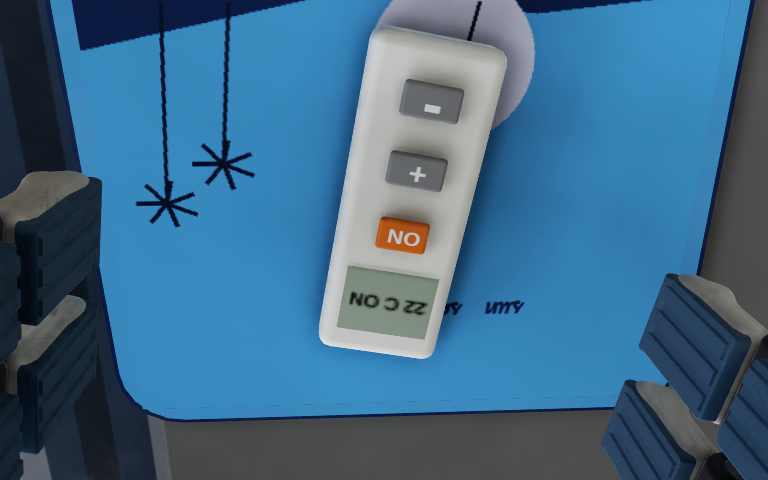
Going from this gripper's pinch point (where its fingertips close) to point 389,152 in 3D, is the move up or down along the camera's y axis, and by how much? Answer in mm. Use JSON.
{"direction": "up", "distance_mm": 48}

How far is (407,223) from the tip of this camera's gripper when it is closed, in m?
0.088

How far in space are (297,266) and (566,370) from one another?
0.123 metres

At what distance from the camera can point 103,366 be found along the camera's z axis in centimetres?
116.8

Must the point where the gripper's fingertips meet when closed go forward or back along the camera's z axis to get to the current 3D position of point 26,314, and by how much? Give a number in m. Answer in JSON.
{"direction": "back", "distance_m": 0.035}

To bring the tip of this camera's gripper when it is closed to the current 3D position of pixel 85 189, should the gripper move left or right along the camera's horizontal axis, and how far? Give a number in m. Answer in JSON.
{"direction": "left", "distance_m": 0.055}

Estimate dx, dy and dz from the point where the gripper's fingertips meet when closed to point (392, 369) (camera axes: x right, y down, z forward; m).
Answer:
(0.005, 0.036, 0.130)

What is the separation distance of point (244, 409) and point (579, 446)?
0.499ft

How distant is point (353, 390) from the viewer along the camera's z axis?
28.1 cm

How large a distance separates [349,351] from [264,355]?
0.035 meters

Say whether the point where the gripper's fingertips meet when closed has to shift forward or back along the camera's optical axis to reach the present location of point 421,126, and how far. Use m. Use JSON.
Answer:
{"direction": "forward", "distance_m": 0.073}

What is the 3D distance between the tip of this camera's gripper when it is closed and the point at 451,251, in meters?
0.096

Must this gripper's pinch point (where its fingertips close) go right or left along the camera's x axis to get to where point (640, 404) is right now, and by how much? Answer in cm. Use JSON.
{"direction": "right", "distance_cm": 5.9}

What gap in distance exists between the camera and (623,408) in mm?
153

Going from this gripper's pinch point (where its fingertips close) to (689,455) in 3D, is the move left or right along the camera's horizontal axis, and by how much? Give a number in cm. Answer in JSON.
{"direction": "right", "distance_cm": 6.3}

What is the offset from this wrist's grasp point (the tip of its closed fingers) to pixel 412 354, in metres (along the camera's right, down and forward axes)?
(0.013, 0.026, 0.108)

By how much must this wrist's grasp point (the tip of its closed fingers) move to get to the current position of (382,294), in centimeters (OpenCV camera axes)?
(0.1, 0.1, 9.6)

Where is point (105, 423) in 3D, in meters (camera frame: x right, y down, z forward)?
(-0.512, 0.337, 1.215)

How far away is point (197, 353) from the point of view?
271 millimetres

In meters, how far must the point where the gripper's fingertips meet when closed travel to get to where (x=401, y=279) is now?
0.095
